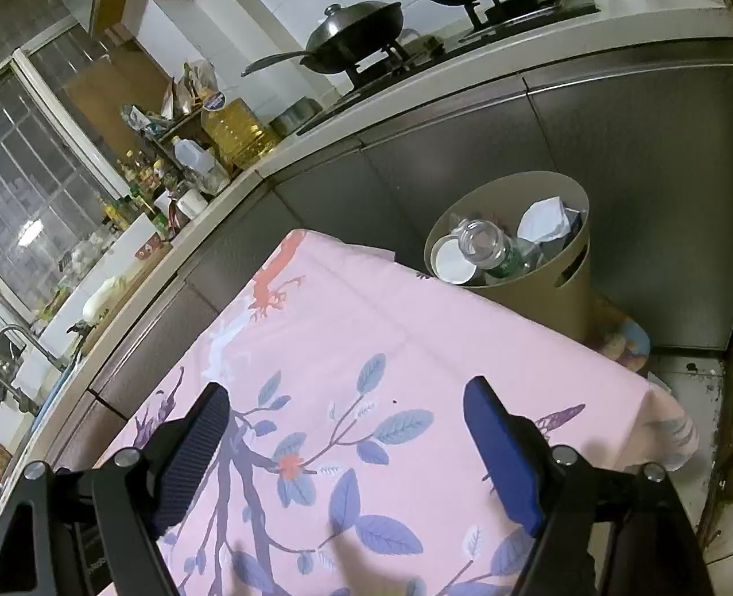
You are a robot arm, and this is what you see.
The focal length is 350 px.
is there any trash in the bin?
yes, there's some trash in it.
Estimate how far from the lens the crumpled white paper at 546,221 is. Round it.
37 cm
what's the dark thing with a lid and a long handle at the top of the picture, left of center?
a cooking pan
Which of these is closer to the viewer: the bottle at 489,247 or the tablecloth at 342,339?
the bottle
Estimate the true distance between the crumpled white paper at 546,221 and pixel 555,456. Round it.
36 cm
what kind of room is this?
it's a kitchen with a long counter and dark cabinets.
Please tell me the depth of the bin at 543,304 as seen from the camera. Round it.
34 cm
